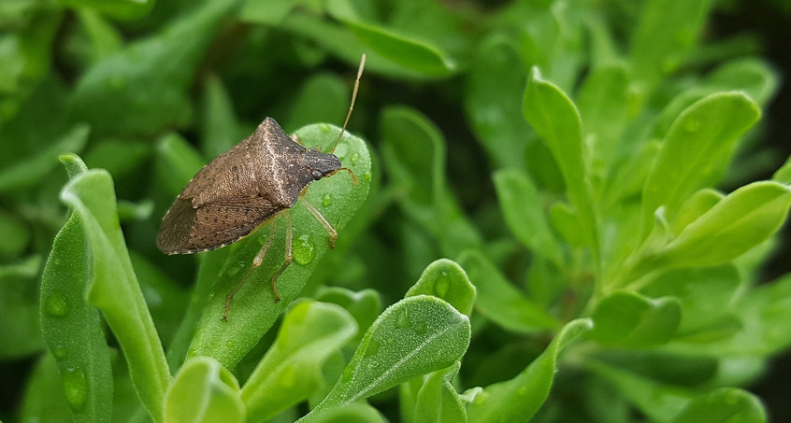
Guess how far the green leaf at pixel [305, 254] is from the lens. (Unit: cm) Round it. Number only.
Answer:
7
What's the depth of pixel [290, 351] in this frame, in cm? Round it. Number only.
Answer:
6
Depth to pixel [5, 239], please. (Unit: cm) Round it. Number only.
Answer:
8
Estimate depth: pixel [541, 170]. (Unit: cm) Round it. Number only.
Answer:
8
